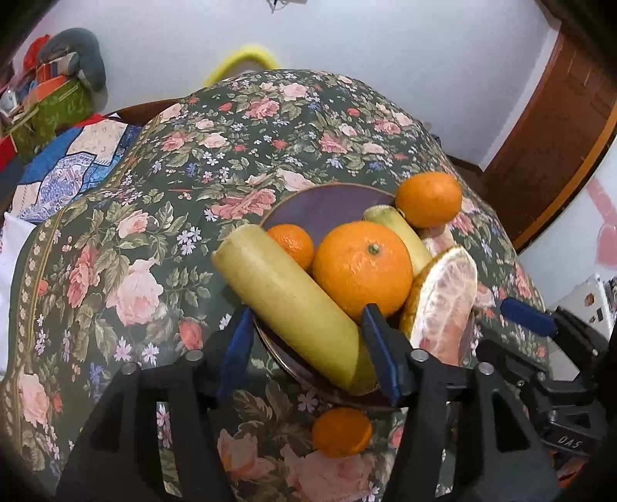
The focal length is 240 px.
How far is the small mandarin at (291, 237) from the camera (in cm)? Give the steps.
Actual span: about 3.2 cm
Endpoints: (278, 224), (312, 259)
Span in pixels = sqrt((312 - 278)^2 + (259 - 224)^2) = 49 px
Depth = focal length * actual span / span in pixels = 240 * 3.2 / 49 = 15.7 cm
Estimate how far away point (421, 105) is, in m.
1.289
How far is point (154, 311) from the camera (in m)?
0.127
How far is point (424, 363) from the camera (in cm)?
6.7
